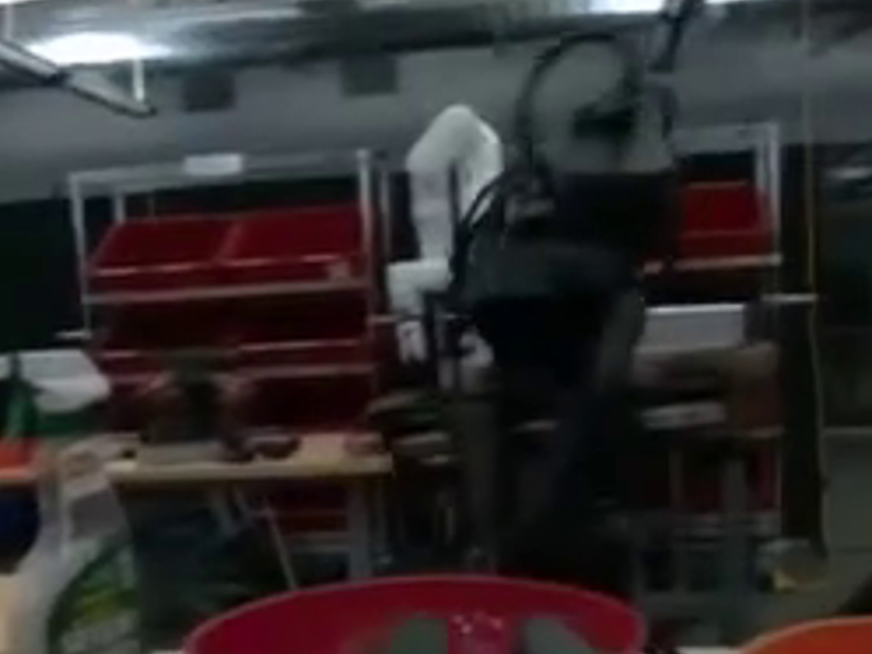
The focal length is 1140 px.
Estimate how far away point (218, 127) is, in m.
5.208
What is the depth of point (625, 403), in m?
0.541
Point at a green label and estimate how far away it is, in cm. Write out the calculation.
Location: (92, 645)
Endpoints: (46, 621), (137, 614)
Size in the image = √((137 - 46)² + (621 - 614)²) = 91 px
True size ≈ 6.1 cm
Depth = focal length · true size / size in the image = 1140 · 6.1 / 91 = 76.4 cm
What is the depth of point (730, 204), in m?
3.653
